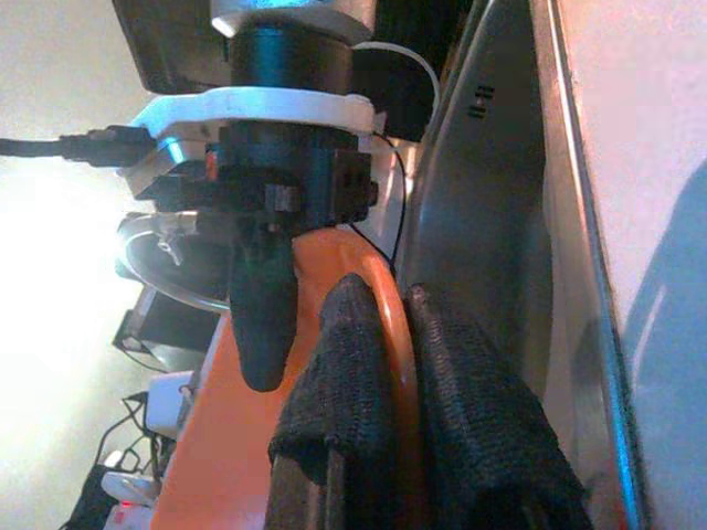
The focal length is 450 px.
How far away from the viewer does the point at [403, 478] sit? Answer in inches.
About 2.5 inches

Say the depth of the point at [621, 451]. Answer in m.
About 0.101 metres

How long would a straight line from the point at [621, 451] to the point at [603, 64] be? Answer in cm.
About 13.4 centimetres

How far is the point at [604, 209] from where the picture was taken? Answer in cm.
About 13.8 centimetres

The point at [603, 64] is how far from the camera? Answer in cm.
About 16.2 centimetres

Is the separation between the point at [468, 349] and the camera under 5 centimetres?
No

